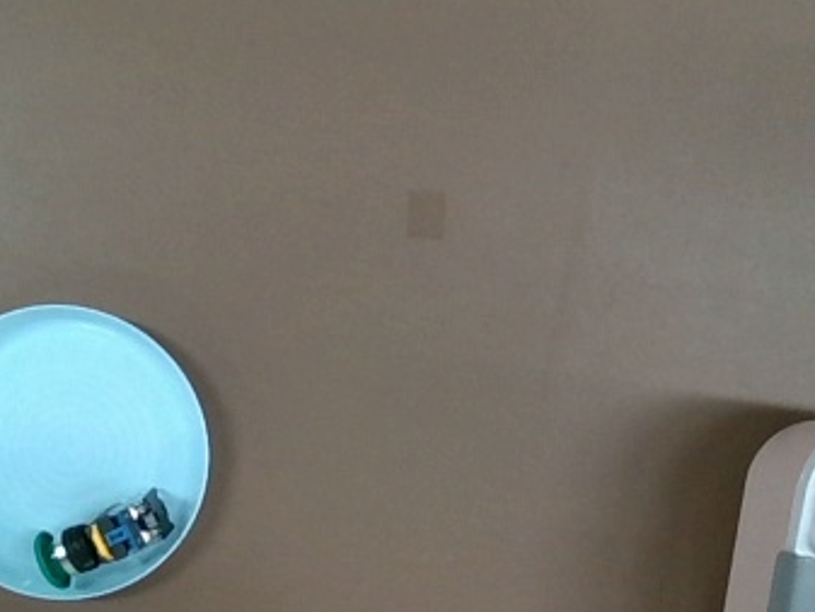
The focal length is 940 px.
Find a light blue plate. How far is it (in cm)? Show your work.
Location: (54, 412)
Endpoints: (60, 306), (60, 598)
Size in the image = 598 − 306 = 292 px
Actual size ≈ 18.3 cm
Distance = focal length × actual size / size in the image = 940 × 18.3 / 292 = 58.9 cm
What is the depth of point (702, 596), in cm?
61.4
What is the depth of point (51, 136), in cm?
58.3
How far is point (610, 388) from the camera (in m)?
0.60
